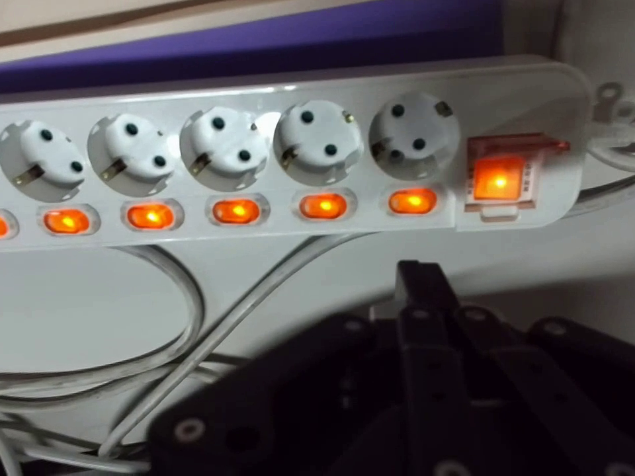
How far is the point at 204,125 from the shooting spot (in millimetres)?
226

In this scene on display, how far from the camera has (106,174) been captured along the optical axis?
9.00 inches

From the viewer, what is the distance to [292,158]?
22.9 centimetres

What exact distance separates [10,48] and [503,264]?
0.877 ft

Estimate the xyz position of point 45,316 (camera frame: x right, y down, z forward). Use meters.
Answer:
(-0.171, 0.050, 0.312)

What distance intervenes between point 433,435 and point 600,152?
0.213m

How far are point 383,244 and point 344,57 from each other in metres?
0.104

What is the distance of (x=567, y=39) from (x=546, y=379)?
19.0 cm

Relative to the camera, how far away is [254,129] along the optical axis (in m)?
0.217

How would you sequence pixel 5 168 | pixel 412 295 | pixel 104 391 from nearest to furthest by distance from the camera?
1. pixel 412 295
2. pixel 5 168
3. pixel 104 391

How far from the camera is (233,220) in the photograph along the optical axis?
0.233 meters

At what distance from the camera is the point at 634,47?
22.3 cm

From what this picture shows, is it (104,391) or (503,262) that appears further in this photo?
(104,391)

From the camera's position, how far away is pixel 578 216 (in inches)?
10.34

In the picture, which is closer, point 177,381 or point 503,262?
point 503,262

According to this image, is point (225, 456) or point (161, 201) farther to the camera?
point (161, 201)

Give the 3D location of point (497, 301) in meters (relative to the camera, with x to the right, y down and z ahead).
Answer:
(0.110, 0.039, 0.292)

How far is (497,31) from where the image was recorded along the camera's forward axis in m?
0.223

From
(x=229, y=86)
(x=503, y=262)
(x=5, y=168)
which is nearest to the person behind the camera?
(x=229, y=86)

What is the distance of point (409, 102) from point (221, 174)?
3.69 inches

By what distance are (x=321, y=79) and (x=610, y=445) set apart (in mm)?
168

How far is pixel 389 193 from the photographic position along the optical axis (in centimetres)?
22.2

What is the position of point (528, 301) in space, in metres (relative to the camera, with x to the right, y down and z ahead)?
(0.129, 0.039, 0.292)
